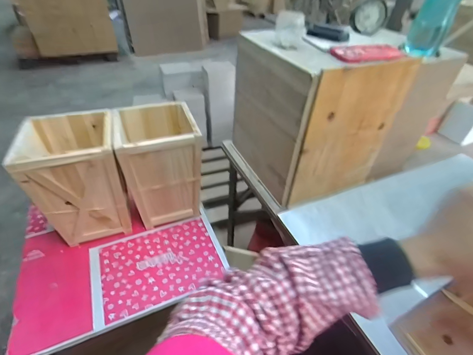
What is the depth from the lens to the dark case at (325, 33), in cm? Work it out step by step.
Edges: (306, 29), (349, 35)
Real size across the view ≈ 11.1 cm
Size in the image = sqrt((349 - 306)^2 + (35 - 29)^2) = 43 px
Focal length ≈ 260 px
Distance = focal length * real size / size in the image = 260 * 11.1 / 43 = 67.1 cm
